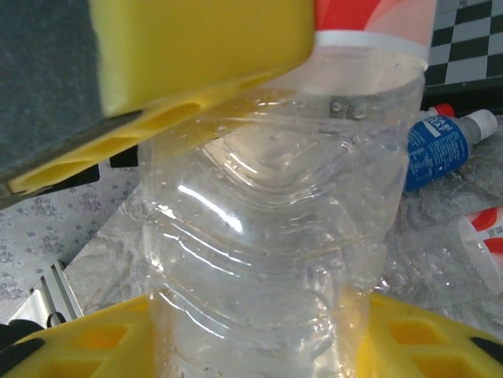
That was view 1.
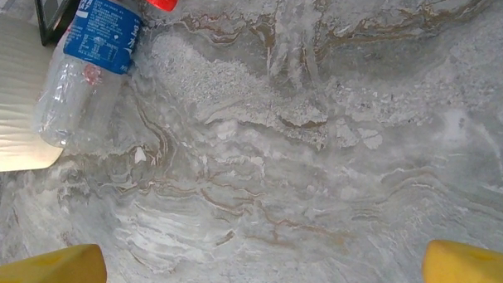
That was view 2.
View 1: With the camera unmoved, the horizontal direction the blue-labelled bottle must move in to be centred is left.
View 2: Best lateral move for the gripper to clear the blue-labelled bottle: right.
